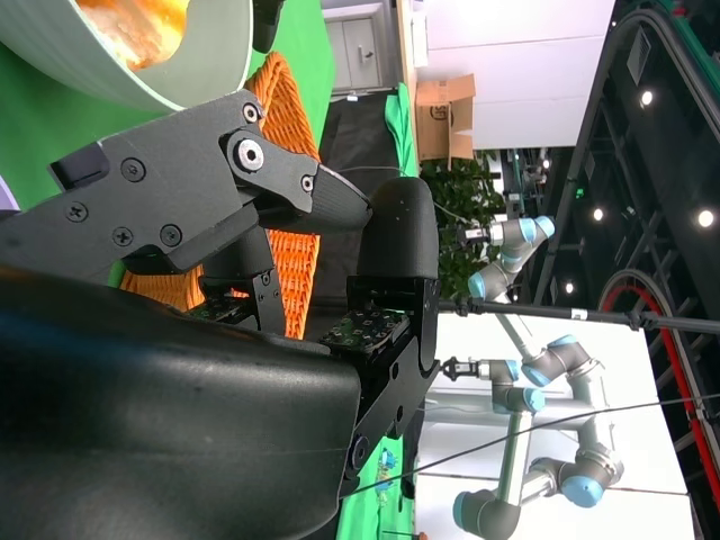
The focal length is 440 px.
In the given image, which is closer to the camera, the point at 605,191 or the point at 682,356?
the point at 682,356

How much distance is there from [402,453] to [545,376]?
0.747m

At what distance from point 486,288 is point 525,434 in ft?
1.785

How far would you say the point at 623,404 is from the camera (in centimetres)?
189.0

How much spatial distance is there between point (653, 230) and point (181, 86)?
461.5 centimetres

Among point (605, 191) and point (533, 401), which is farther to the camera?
point (605, 191)

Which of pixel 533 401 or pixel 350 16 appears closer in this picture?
pixel 533 401

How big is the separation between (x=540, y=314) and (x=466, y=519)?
2.465 ft

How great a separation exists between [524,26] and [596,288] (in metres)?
3.678

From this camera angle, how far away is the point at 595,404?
1.547m

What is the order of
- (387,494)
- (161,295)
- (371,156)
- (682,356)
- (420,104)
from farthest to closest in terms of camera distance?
(682,356) > (420,104) > (371,156) > (387,494) > (161,295)

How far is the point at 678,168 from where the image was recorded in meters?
3.503

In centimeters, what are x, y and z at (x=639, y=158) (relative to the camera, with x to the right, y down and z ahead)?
(273.6, -110.4, 431.5)

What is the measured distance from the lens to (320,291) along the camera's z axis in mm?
1026

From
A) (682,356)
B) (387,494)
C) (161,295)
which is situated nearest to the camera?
(161,295)

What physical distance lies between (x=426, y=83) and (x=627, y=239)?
329.5 cm

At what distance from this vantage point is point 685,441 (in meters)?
3.478

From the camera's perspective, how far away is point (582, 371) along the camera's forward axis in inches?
62.99

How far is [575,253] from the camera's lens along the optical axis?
5194mm

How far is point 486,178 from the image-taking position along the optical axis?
184.30 inches

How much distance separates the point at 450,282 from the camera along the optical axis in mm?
4014

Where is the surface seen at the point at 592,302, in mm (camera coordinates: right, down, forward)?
(2615, 384, 5003)

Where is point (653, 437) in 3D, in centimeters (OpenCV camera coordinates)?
(109.8, 64.2, 164.8)
